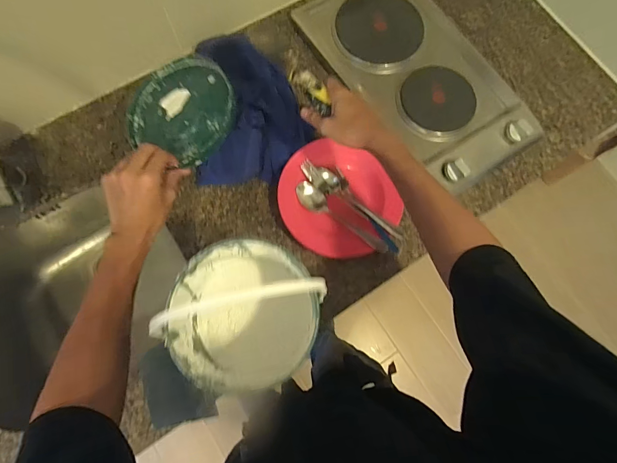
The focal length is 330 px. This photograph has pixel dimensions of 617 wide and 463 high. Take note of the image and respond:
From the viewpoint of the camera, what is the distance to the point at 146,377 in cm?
52.6

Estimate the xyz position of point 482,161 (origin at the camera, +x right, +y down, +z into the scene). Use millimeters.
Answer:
(322, -130, 615)

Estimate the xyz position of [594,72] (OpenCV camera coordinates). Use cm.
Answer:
(59.0, -32.7, 68.6)

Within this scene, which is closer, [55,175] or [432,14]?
[55,175]

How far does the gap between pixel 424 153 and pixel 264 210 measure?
1.040 feet

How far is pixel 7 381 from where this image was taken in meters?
0.586

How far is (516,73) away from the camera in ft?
2.264

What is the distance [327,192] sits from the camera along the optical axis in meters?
0.604

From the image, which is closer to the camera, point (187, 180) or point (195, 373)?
point (195, 373)

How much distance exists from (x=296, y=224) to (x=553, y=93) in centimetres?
59.2

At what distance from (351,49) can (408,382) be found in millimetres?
1231

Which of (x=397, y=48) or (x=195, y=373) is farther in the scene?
(x=397, y=48)

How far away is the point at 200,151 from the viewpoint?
18.55 inches

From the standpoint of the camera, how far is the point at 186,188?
1.993 ft

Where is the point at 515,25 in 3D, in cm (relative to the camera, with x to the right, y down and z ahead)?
(44.4, -44.1, 71.4)

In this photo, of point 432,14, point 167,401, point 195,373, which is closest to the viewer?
point 195,373

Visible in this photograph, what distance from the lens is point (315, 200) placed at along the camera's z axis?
58.2 centimetres

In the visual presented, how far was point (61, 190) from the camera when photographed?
59.3cm

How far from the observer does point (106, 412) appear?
1.096 ft

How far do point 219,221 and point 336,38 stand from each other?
1.447ft

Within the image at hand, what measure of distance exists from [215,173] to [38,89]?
1.087ft

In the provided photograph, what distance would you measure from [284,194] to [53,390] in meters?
0.397

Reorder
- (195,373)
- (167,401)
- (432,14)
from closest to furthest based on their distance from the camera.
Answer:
(195,373) < (167,401) < (432,14)
